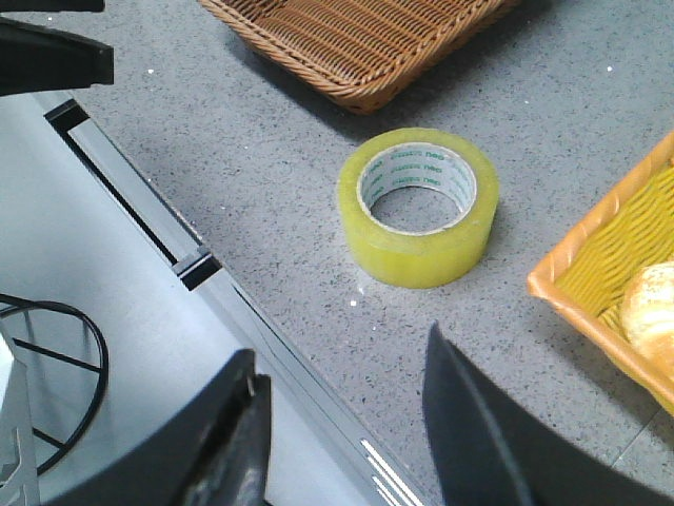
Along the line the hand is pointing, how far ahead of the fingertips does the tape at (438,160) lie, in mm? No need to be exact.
283

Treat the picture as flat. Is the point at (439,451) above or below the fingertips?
Below

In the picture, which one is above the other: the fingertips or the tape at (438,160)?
The tape at (438,160)

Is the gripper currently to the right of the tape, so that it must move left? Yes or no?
No

